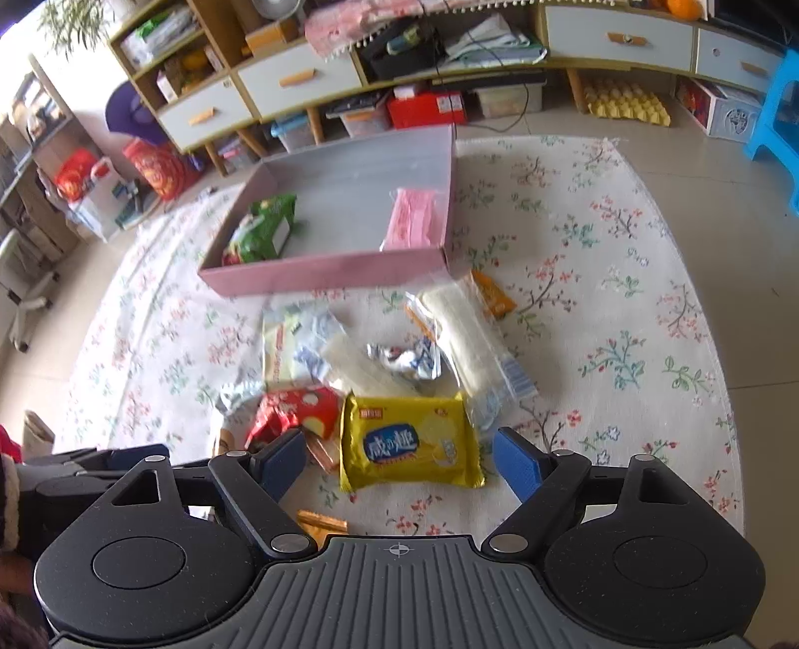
Question: If the rule is 'grab the yellow cracker packet near (417, 438) unless it is closer to the camera than the green packet near (262, 233)', should the yellow cracker packet near (417, 438) be grabbed?
Answer: no

Question: If the green packet near (262, 233) is ranked as more distant from the camera than the yellow cracker packet near (417, 438), is that ranking wrong or correct?
Answer: correct

Question: If this photo were rotated 180 degrees, would the flowered cloth near (608, 330) end up right of centre?
Answer: no

Question: Which arrow key, left or right, moves a cursor on this image from the yellow cracker packet near (417, 438) toward the green packet near (262, 233)?
Answer: left

